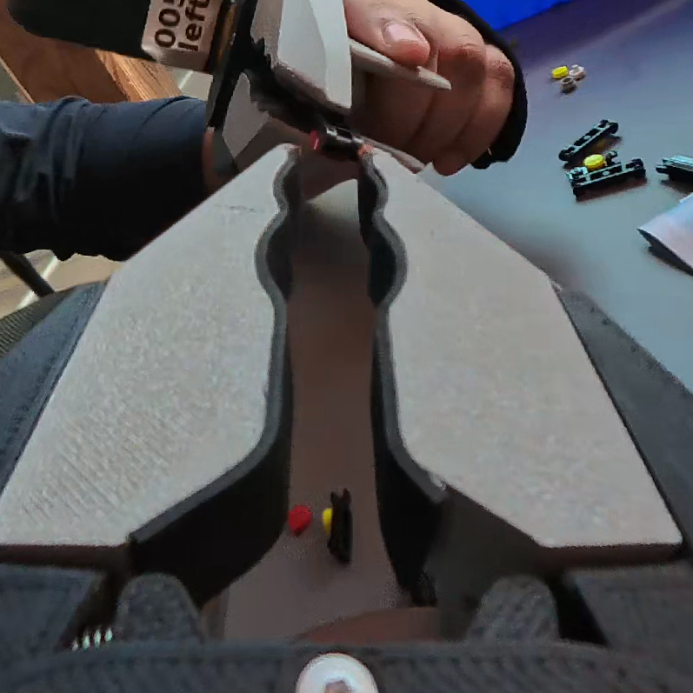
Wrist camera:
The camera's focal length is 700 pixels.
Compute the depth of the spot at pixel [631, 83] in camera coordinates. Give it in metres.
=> about 0.331 metres
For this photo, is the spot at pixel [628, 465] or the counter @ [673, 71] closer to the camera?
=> the spot at pixel [628, 465]
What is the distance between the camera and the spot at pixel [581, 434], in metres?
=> about 0.078 metres
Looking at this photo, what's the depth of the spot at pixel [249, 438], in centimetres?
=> about 7.6 centimetres
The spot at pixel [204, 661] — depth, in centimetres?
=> about 5.7 centimetres
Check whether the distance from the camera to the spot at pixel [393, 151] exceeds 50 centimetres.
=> no
